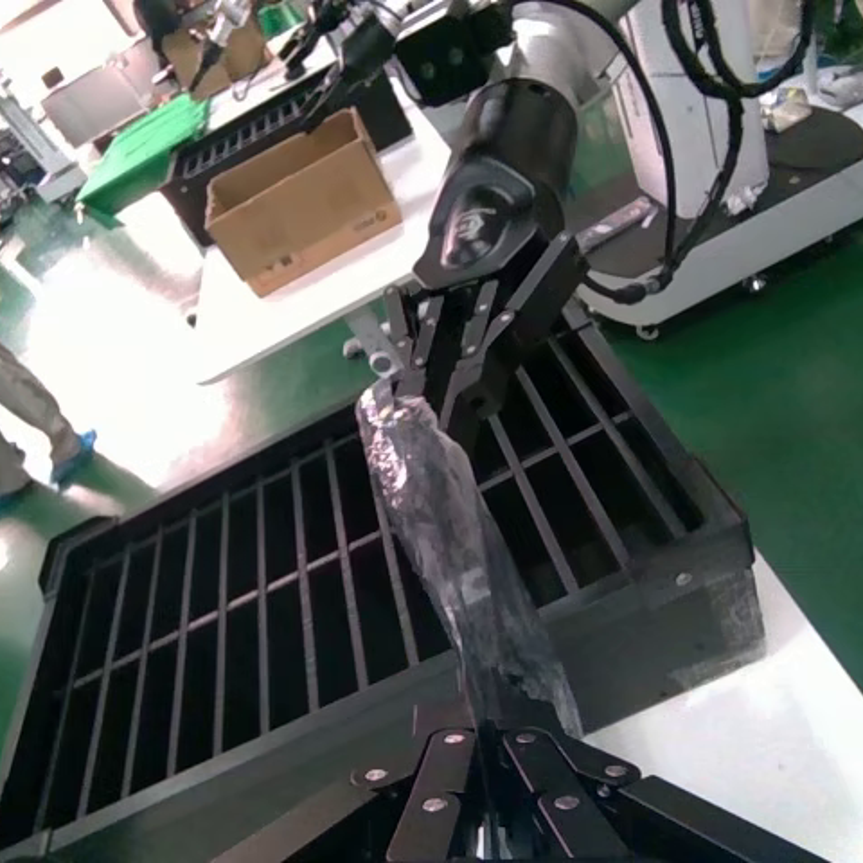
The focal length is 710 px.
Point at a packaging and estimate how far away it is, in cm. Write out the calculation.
Position in the image: (299, 205)
Edge pixels: (219, 246), (375, 165)
Size in the image = sqrt((375 - 219)^2 + (246 - 165)^2) = 176 px
True size ≈ 30.1 cm
Distance from the camera = focal length * true size / size in the image = 710 * 30.1 / 176 = 121.4 cm
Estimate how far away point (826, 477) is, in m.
1.347
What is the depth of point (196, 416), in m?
2.635
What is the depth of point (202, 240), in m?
1.613
